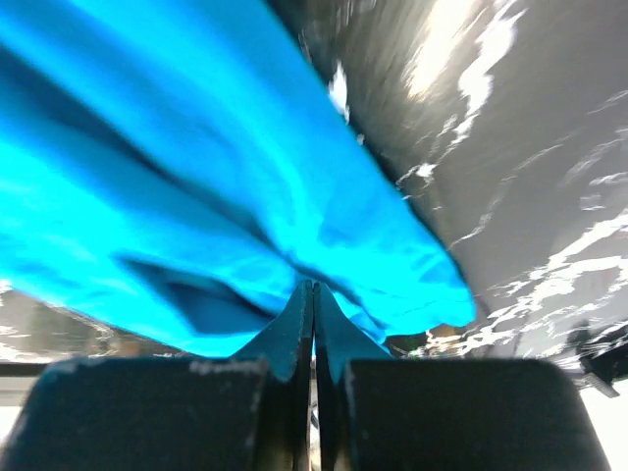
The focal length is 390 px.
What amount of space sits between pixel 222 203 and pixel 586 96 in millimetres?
116

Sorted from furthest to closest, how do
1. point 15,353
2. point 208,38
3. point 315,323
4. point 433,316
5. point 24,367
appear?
point 24,367 > point 15,353 > point 433,316 > point 315,323 > point 208,38

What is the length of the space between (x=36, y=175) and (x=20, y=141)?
0.036ft

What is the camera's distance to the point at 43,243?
5.26 inches

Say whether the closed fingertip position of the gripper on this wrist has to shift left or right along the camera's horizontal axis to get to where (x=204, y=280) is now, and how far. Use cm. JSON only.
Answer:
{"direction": "left", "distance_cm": 4.7}

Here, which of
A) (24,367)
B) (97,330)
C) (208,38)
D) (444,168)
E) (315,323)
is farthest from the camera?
(24,367)

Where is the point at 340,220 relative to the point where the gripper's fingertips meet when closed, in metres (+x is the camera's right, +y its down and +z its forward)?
(0.010, -0.026, -0.007)

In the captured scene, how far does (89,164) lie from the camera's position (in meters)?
0.107

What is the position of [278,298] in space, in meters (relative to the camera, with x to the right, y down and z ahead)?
(-0.018, 0.027, 0.177)

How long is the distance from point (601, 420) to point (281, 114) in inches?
17.98

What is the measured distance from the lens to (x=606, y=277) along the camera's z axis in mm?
216

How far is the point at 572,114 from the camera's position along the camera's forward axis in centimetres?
11.7

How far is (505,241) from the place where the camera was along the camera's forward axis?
17.8cm

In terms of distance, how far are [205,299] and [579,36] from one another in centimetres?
16.1

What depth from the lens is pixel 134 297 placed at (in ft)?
0.520

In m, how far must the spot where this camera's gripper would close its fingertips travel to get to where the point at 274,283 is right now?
0.025

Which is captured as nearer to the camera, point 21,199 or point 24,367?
point 21,199

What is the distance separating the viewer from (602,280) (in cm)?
21.8

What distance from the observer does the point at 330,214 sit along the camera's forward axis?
0.453ft

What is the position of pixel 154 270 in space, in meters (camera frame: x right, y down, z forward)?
(-0.064, 0.012, 0.150)

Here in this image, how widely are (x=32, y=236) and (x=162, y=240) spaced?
4.5 cm

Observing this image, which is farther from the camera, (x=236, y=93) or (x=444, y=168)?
(x=444, y=168)

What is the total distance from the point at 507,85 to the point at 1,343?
1.105 feet

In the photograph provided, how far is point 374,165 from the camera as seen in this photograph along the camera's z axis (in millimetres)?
128

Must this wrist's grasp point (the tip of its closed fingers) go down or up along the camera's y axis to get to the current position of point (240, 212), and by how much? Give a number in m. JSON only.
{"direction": "up", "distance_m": 0.029}

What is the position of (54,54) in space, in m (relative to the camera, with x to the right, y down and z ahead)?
(-0.061, -0.043, 0.087)

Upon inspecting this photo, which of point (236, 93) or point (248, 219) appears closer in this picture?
point (236, 93)
